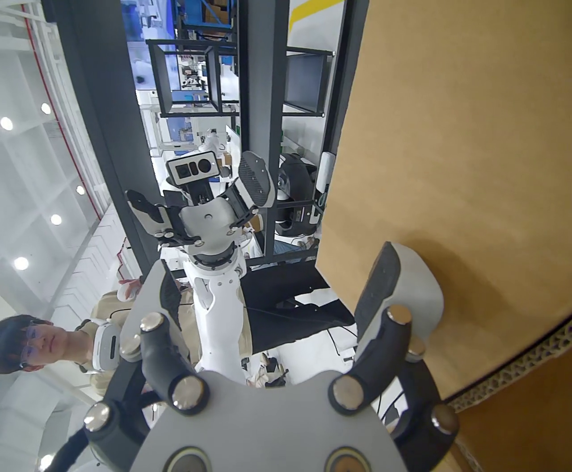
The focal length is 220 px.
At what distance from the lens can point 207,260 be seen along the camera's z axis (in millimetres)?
299

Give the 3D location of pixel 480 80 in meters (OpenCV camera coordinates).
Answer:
(0.072, -0.058, 0.068)

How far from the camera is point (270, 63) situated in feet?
1.287

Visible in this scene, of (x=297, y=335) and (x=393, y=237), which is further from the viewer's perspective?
(x=297, y=335)

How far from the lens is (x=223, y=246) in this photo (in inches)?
11.02

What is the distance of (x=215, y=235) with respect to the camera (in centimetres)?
25.0

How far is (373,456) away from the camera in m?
0.045

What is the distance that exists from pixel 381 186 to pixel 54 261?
4.865m

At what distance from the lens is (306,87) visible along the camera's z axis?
147.6cm

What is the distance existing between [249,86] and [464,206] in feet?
2.330

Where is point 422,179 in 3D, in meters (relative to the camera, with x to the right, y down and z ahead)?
(0.065, -0.027, 0.093)

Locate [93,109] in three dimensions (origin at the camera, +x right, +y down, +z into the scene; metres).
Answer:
(-0.325, -0.229, 0.352)

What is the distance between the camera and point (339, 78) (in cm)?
71.3

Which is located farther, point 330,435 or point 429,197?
point 429,197

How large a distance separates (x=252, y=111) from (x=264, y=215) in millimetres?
316

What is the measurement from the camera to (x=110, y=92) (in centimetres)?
41.6

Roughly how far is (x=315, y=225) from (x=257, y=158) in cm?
144.6

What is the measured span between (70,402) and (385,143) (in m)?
4.784

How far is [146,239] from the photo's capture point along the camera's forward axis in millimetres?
548

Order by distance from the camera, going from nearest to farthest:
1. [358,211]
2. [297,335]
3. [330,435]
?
[330,435] → [358,211] → [297,335]

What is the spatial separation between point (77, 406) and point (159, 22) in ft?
17.179

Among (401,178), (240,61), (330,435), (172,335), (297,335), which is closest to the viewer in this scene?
(330,435)

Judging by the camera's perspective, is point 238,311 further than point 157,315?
Yes
